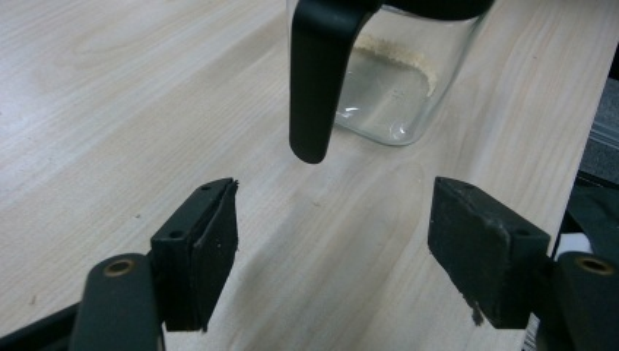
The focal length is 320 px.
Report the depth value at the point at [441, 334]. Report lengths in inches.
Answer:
About 4.4in
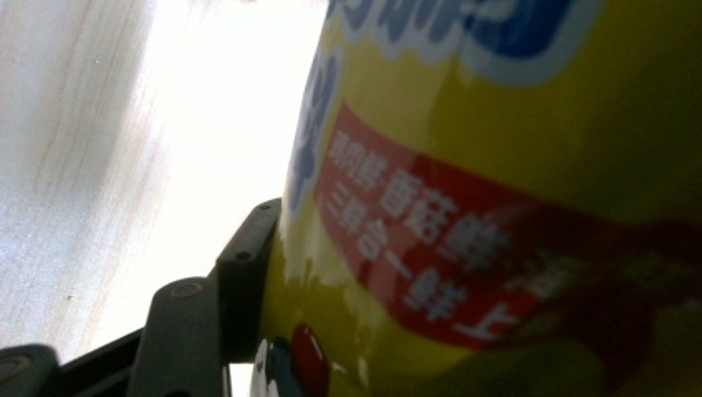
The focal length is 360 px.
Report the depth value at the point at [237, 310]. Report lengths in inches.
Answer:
About 3.4in
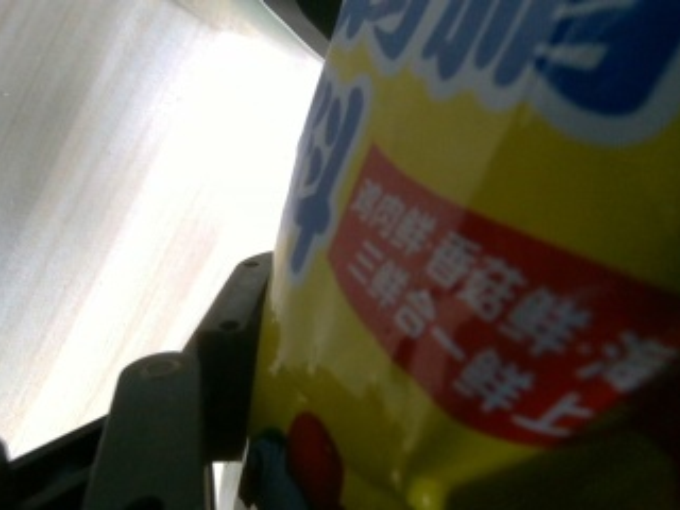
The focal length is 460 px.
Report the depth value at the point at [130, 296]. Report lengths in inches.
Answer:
About 8.4in
